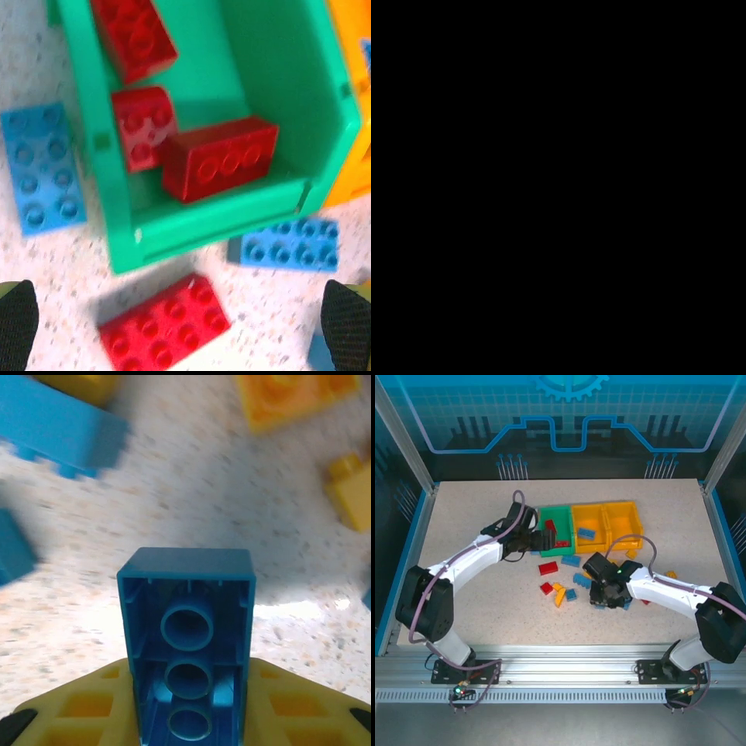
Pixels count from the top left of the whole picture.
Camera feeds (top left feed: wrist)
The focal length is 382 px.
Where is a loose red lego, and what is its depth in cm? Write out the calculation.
Location: (162, 332)
Endpoints: (110, 362), (218, 299)
Span in the image = sqrt((218 - 110)^2 + (362 - 299)^2) = 125 px
Physical span ≈ 6.3 cm
Depth = focal length * physical span / span in the image = 382 * 6.3 / 125 = 19.3 cm
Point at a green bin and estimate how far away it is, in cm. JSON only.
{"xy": [223, 218], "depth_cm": 18.8}
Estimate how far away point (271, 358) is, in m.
0.226
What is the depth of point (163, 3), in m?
0.236
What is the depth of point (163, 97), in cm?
20.7
